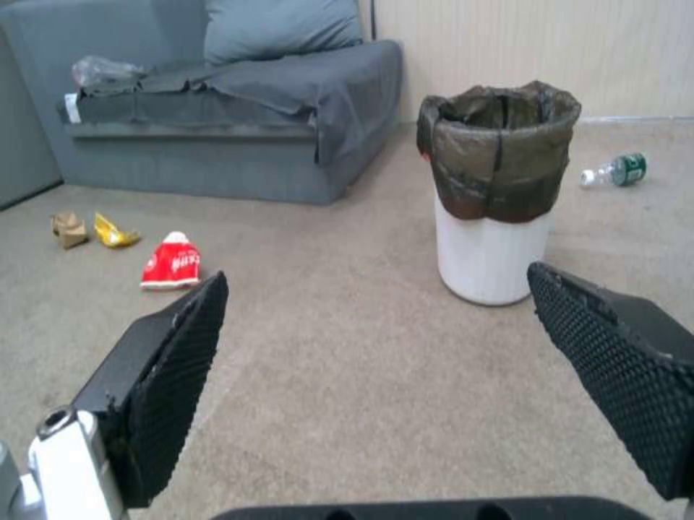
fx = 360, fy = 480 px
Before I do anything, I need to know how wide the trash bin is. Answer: I'd put it at 20.1 cm.
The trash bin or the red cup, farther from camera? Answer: I think the red cup.
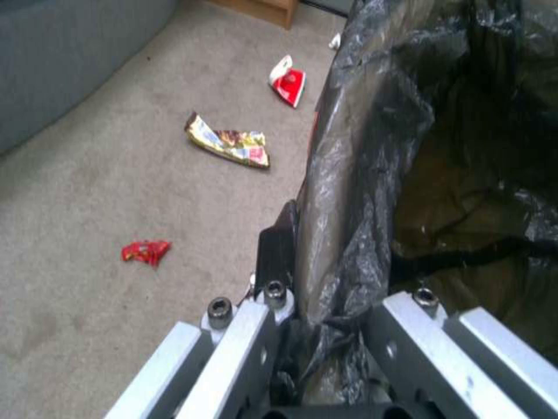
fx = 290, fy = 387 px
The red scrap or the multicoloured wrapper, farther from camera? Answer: I think the multicoloured wrapper.
